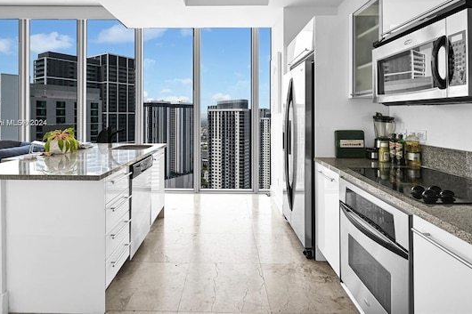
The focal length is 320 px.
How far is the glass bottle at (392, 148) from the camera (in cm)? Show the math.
Opposite edges: (392, 133), (392, 163)
True size ≈ 23.4 cm
Size in pixels = 163 − 133 = 30 px
Distance from the camera = focal length × true size ÷ size in pixels = 320 × 23.4 ÷ 30 = 249.6 cm
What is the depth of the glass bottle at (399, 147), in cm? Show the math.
Opposite edges: (400, 134), (400, 165)
True size ≈ 23.1 cm
Size in pixels = 165 − 134 = 31 px
Distance from the camera = focal length × true size ÷ size in pixels = 320 × 23.1 ÷ 31 = 238.5 cm
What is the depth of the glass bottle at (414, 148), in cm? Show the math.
Opposite edges: (412, 132), (413, 167)
True size ≈ 25.0 cm
Size in pixels = √((413 − 412)² + (167 − 132)²) = 35 px
Distance from the camera = focal length × true size ÷ size in pixels = 320 × 25.0 ÷ 35 = 228.6 cm
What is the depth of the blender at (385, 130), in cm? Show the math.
Opposite edges: (374, 114), (378, 148)
True size ≈ 28.5 cm
Size in pixels = √((378 − 374)² + (148 − 114)²) = 34 px
Distance from the camera = focal length × true size ÷ size in pixels = 320 × 28.5 ÷ 34 = 268.2 cm
